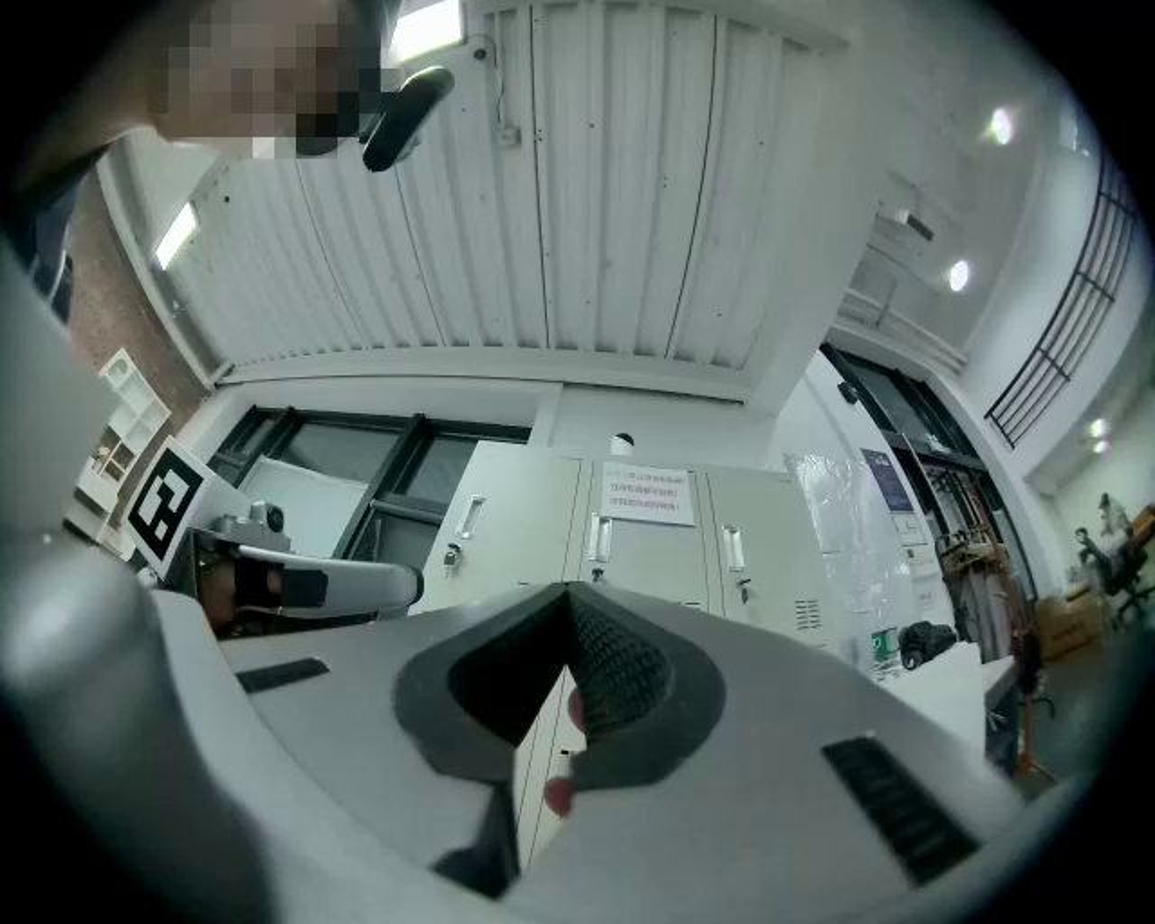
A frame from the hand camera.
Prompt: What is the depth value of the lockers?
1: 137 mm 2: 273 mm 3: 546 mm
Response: 3

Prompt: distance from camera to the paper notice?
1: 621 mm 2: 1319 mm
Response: 1

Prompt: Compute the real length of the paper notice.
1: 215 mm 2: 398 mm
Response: 1

